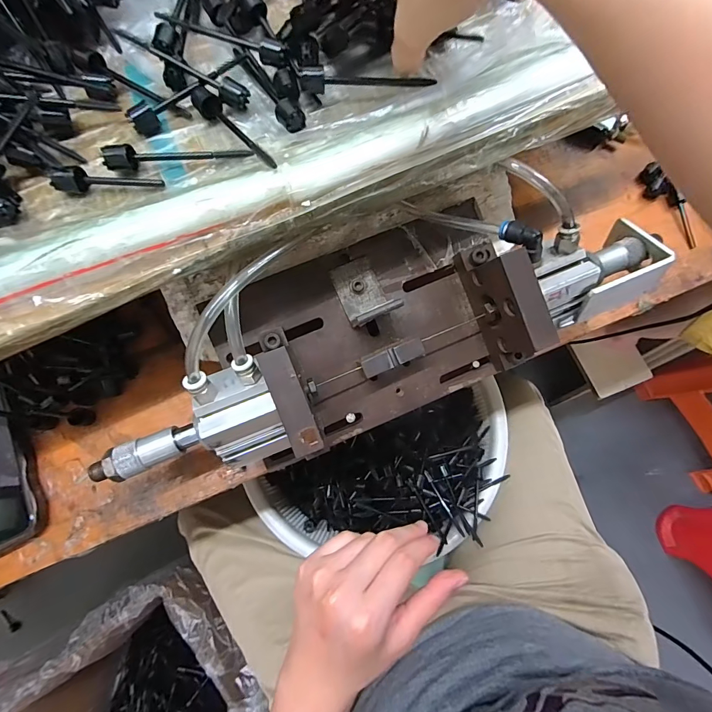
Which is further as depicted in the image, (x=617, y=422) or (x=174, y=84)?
(x=617, y=422)

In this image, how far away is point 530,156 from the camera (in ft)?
1.346

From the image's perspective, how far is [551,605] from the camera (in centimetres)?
39.9

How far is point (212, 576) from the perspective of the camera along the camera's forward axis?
47.1 centimetres

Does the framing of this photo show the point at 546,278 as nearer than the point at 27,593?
Yes

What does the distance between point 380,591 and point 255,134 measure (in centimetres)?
29.5

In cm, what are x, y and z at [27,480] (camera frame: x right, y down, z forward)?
(-27.2, 10.3, 31.4)

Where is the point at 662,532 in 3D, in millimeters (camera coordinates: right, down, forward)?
(793, 458, 984)

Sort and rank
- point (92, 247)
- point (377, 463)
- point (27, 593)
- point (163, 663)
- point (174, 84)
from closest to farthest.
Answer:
point (92, 247), point (174, 84), point (377, 463), point (163, 663), point (27, 593)

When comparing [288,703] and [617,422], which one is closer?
[288,703]

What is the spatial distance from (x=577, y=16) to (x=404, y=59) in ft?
0.344

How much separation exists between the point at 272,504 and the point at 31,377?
29.8cm

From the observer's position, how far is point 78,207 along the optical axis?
0.758 ft

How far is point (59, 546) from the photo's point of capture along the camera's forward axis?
1.010 ft

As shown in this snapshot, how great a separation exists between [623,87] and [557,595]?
45.2 centimetres

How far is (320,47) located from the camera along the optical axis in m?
0.256

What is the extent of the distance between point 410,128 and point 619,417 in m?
1.175

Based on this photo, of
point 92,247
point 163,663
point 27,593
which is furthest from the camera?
point 27,593

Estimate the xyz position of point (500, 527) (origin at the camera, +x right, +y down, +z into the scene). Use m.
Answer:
(0.173, 0.206, 0.456)

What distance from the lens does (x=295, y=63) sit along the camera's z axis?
254mm

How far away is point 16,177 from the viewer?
238mm

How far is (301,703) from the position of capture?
0.795 feet

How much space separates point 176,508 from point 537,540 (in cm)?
38.9
